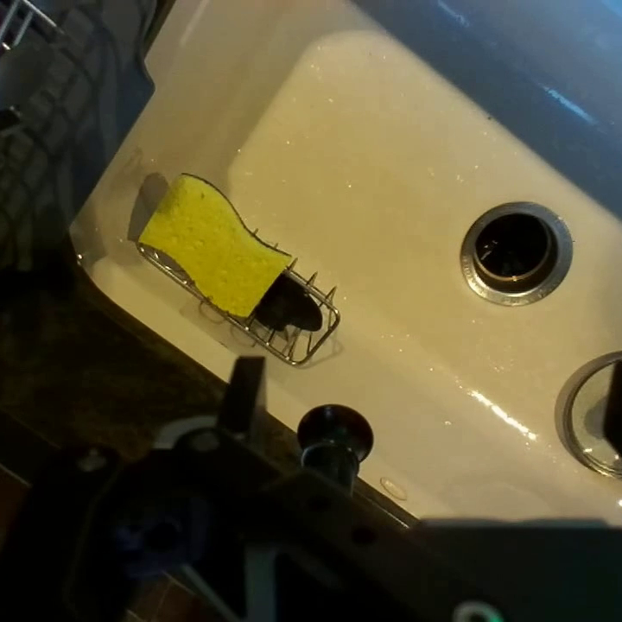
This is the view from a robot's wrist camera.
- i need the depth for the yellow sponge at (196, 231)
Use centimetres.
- 53.1 centimetres from the camera.
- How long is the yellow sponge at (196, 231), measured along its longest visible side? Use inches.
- It's 4.5 inches long.
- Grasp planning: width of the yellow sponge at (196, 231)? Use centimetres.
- roughly 6.7 centimetres
